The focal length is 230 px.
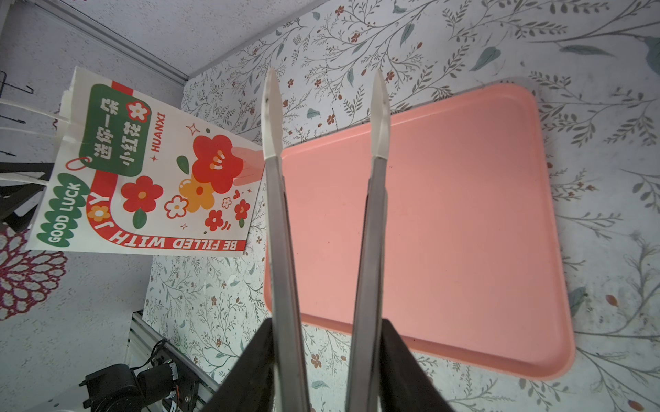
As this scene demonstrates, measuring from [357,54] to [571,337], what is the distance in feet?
1.35

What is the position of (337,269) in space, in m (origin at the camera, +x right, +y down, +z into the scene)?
(0.013, 0.094, 0.336)

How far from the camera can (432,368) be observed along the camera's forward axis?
10.00 inches

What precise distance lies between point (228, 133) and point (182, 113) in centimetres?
7.3

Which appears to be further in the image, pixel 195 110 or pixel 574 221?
pixel 195 110

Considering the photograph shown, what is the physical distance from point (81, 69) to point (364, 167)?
13.74 inches

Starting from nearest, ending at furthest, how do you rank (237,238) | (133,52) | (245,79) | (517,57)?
1. (517,57)
2. (237,238)
3. (245,79)
4. (133,52)

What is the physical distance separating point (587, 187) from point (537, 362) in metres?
0.15

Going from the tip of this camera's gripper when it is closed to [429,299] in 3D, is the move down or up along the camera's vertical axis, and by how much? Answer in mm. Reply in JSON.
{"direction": "down", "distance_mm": 56}

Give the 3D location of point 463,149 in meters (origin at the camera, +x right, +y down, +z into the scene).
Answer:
(0.157, -0.055, 0.267)

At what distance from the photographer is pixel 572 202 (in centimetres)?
21.2

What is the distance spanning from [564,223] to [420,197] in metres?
0.13

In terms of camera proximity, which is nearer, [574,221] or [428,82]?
[574,221]

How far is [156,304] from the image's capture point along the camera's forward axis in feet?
2.10

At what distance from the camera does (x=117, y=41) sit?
65.4 cm

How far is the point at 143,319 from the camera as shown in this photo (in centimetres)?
67.2

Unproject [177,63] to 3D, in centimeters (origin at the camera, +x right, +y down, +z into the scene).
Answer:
(-48.5, -41.4, 74.2)

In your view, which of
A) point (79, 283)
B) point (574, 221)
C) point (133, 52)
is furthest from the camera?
point (133, 52)

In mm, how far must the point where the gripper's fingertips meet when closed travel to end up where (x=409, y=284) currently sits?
213

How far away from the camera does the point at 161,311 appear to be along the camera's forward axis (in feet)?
2.03

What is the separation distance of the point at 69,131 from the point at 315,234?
0.31 m

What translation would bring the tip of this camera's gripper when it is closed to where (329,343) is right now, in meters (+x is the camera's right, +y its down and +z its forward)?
(0.003, 0.140, 0.234)

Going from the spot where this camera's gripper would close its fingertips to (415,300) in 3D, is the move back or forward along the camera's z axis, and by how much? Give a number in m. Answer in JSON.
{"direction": "forward", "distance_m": 0.177}

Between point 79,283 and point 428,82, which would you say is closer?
point 428,82

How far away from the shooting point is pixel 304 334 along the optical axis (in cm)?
35.4

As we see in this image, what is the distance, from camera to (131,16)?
0.59 meters

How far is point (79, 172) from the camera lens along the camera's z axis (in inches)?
10.31
